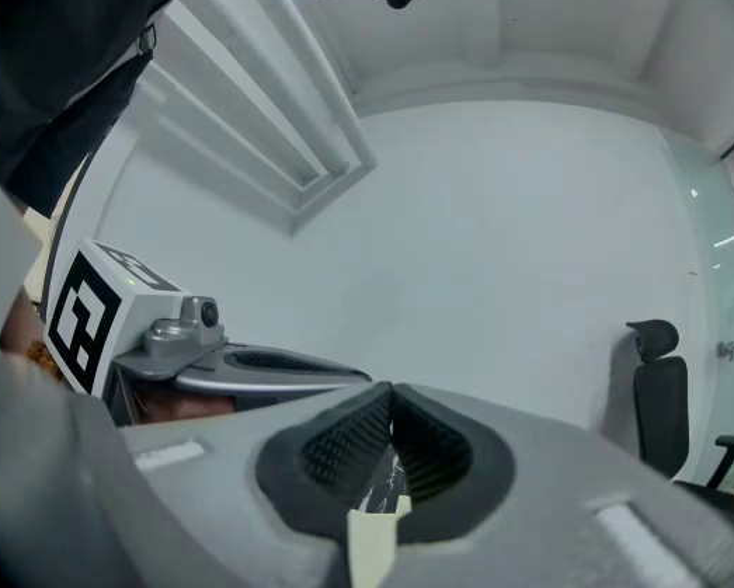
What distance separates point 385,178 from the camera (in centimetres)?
105.5

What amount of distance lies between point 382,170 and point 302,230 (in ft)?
1.925

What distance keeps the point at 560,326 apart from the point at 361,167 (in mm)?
1291

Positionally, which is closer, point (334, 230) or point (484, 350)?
point (484, 350)

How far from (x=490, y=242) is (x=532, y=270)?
0.214 metres

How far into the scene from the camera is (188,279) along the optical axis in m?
0.765

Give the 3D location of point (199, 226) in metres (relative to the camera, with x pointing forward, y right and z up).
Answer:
(0.789, -0.743, 0.285)

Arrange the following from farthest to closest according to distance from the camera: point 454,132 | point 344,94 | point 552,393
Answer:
point 454,132, point 344,94, point 552,393

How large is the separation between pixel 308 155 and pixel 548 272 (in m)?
1.427

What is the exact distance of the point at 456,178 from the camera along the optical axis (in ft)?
2.922

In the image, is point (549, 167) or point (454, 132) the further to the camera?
point (454, 132)

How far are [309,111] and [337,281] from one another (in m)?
0.860

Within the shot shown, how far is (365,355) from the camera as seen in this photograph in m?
0.961

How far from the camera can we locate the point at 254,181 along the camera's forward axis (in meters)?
1.009

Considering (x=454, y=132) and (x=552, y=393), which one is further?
(x=454, y=132)

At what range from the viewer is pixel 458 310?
826mm

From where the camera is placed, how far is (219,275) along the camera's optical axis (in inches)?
35.20

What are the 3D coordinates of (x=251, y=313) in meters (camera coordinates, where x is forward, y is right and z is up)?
(1.068, -0.613, -0.108)

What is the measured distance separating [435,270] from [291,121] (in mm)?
1010

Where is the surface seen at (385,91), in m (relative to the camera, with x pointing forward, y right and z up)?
(1.191, 0.106, 1.501)

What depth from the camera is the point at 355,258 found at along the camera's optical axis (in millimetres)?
1053

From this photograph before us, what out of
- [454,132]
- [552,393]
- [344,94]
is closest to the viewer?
[552,393]

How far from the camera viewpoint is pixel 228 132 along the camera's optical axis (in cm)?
79.6
